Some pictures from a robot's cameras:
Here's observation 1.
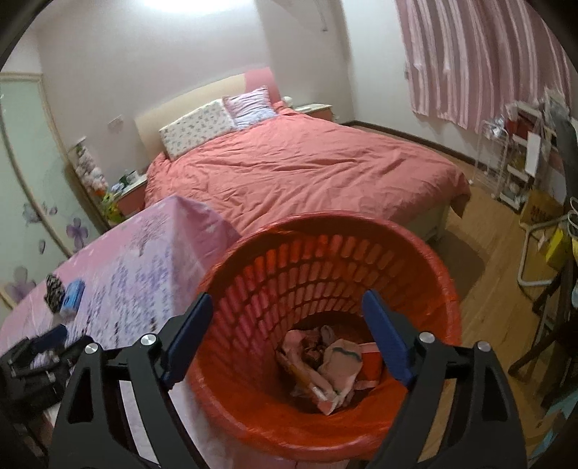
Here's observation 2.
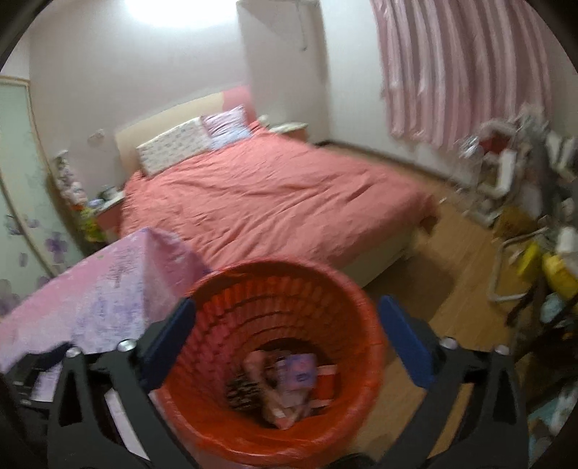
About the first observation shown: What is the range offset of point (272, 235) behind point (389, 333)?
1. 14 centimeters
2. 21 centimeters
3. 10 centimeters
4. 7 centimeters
2.

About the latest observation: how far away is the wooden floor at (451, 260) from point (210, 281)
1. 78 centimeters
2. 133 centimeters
2.

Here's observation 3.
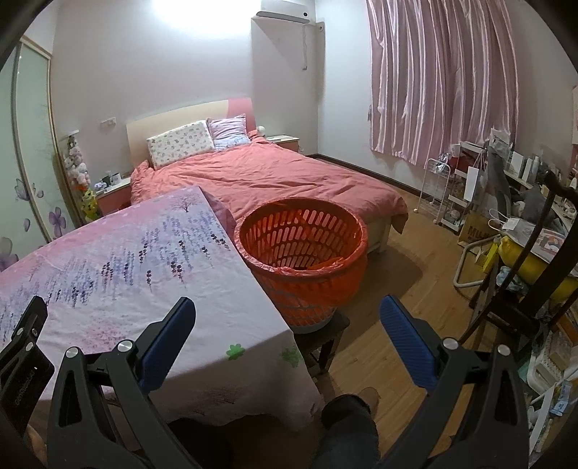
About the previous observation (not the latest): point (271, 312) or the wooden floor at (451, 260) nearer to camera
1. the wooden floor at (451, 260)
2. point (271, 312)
2.

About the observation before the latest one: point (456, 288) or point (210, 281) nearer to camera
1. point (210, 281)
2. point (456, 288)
1.

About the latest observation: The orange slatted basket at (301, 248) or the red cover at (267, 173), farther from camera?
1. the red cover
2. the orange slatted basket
1.

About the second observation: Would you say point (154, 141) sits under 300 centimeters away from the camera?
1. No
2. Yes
2.

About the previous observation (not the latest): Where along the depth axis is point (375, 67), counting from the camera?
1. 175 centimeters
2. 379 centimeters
1.

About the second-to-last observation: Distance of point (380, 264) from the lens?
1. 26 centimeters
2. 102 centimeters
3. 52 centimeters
2.

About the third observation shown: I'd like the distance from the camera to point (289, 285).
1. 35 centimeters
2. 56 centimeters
1.

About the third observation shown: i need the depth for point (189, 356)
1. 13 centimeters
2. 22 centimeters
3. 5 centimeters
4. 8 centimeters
2.

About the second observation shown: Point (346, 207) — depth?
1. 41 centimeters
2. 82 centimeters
2.

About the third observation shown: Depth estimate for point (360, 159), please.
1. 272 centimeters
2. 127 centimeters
1.

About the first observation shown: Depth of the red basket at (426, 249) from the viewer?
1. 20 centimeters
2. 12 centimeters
1.

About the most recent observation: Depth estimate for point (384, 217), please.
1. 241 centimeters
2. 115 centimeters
2.

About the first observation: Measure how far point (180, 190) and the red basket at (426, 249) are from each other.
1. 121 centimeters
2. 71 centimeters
1.

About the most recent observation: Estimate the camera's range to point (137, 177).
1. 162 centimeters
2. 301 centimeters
1.

